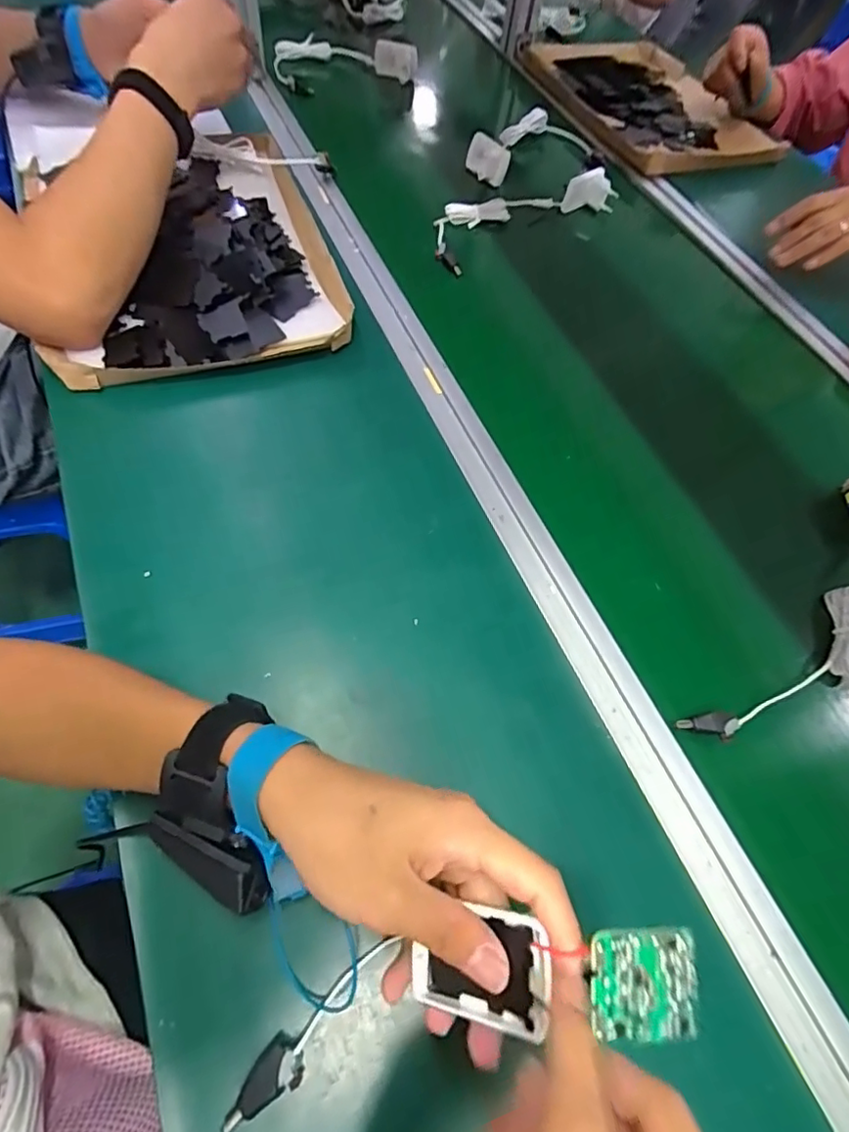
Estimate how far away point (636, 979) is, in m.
0.205
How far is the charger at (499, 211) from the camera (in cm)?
66.1
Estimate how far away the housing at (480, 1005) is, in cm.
22.3
